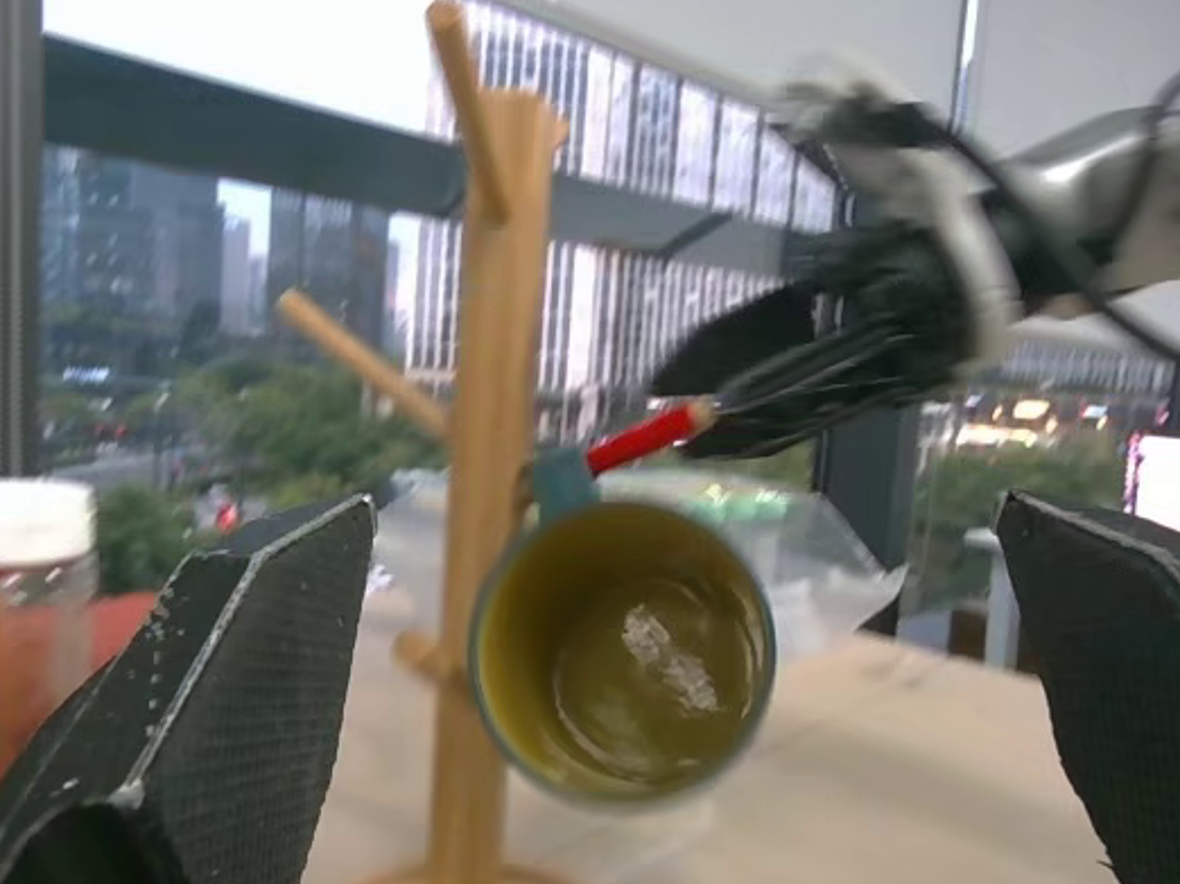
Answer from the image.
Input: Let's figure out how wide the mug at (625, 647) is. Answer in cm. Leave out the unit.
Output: 8.2
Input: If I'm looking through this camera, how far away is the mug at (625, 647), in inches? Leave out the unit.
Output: 10.5
